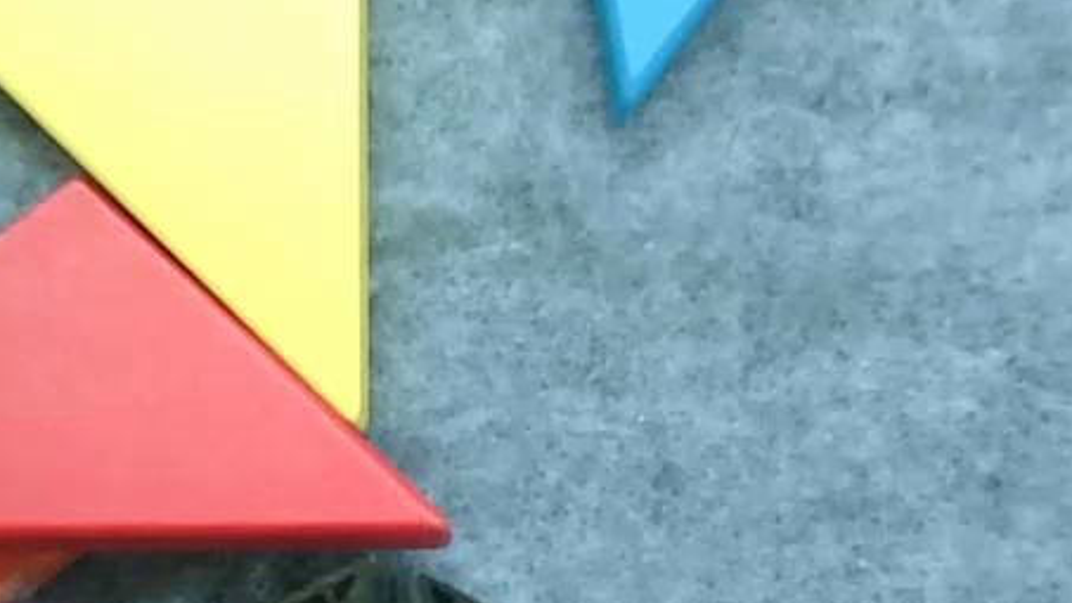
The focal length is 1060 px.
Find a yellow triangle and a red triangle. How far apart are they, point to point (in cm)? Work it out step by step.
Yellow triangle: at (185, 50), depth ≈ 13.6 cm
Red triangle: at (65, 393), depth ≈ 12.6 cm
Gap in the image plane ≈ 4.5 cm
Depth gap = 13.6 - 12.6 = 1.0 cm
Distance = √(gap in the image plane² + depth gap²) = √(4.5² + 1.0²) = 4.6 cm
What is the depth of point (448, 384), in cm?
13.7
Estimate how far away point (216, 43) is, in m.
0.14
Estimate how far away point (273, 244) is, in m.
0.13
